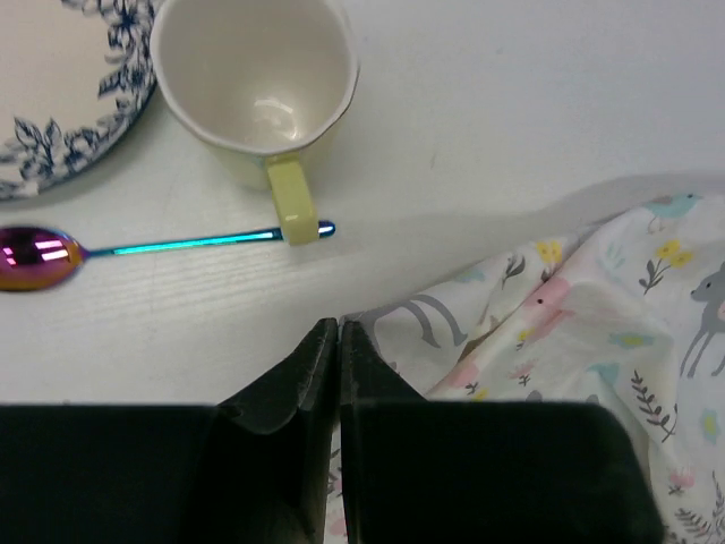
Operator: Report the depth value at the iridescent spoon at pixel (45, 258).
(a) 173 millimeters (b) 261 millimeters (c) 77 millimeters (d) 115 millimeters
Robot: (b) 261 millimeters
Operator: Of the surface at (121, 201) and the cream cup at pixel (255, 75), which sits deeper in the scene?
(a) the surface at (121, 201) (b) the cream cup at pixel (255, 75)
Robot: (a) the surface at (121, 201)
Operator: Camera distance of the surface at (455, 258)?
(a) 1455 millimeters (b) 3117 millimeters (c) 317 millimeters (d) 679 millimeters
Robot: (c) 317 millimeters
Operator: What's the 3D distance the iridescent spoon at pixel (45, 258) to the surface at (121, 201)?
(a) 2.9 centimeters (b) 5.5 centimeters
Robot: (b) 5.5 centimeters
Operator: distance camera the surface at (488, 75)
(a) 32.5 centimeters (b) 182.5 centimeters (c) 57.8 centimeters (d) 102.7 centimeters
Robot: (a) 32.5 centimeters
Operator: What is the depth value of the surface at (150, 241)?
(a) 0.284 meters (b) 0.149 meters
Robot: (a) 0.284 meters
